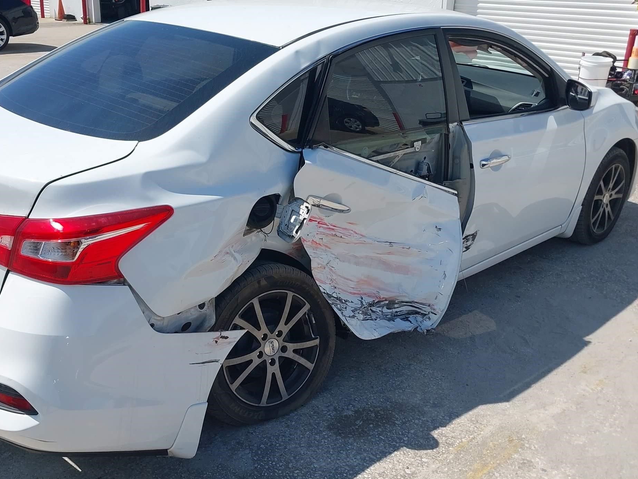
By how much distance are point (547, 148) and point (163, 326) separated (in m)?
2.70

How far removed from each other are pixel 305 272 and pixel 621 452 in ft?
5.14

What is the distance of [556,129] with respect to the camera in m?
4.39

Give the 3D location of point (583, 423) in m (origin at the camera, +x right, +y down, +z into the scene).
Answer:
(1.20, 0.84, 3.40)

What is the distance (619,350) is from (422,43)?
6.48ft

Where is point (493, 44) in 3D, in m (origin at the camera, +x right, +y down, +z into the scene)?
(0.97, -1.09, 4.09)

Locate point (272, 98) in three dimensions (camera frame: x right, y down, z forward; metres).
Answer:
(-0.19, -0.57, 2.93)

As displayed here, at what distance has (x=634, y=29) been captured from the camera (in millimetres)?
10083

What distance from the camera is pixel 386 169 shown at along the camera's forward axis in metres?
3.20

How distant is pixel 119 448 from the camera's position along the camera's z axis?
256cm

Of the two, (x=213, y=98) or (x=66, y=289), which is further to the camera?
(x=213, y=98)

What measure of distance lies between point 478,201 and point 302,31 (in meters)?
1.32

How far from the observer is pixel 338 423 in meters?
3.28

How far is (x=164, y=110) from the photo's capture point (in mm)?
2825

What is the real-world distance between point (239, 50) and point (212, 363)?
1.35 meters

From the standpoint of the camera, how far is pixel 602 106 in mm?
4912

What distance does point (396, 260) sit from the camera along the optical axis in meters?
3.39

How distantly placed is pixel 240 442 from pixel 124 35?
2.04 m

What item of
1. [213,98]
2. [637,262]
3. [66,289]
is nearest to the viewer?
[66,289]

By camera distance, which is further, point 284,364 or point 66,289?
point 284,364

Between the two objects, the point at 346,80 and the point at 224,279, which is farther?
the point at 346,80

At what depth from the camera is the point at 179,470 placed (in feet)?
9.67

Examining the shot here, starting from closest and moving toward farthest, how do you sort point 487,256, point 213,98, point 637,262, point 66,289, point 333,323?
point 66,289
point 213,98
point 333,323
point 487,256
point 637,262
